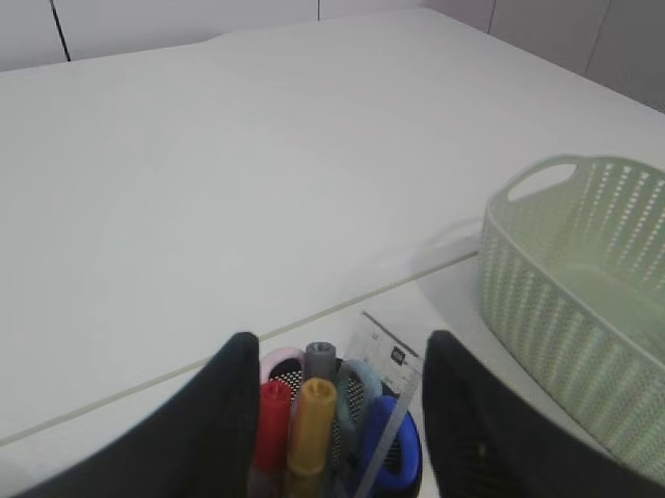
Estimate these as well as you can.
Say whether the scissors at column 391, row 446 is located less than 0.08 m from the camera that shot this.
nope

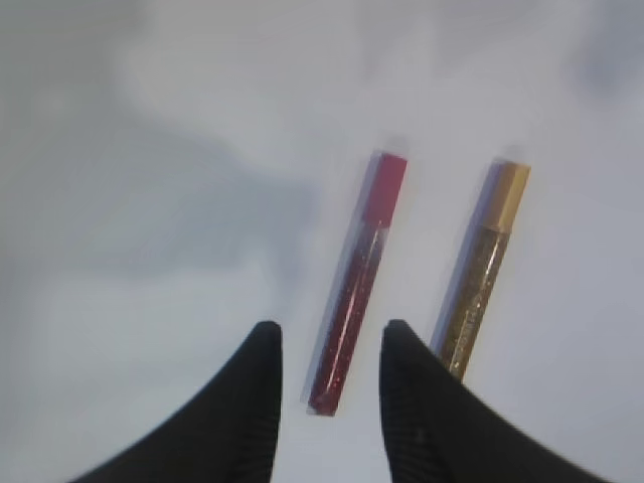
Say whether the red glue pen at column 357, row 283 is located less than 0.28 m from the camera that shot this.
yep

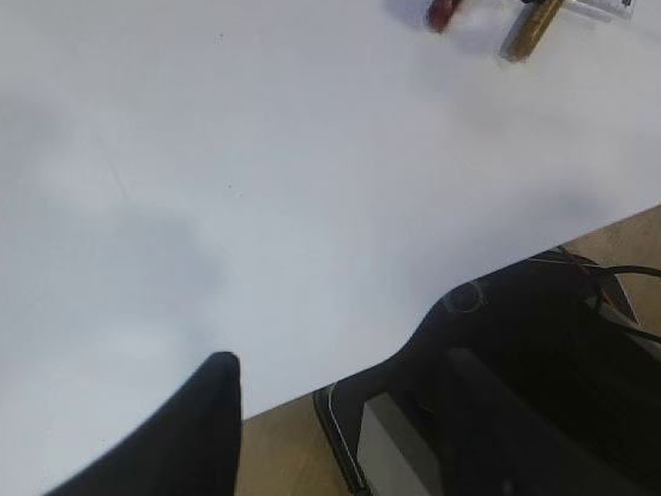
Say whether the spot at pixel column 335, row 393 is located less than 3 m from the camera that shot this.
yep

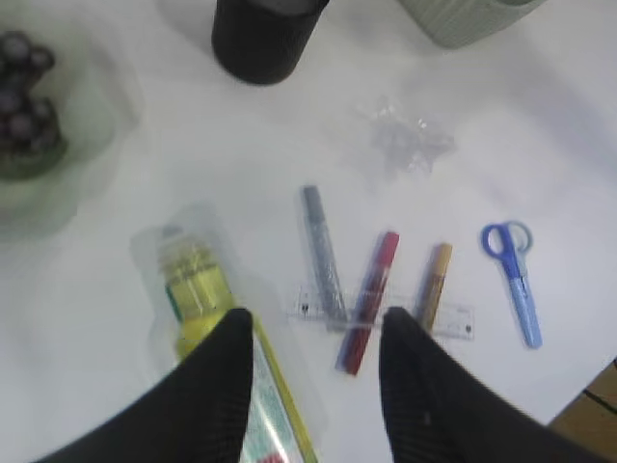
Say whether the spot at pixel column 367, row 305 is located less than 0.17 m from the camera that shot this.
nope

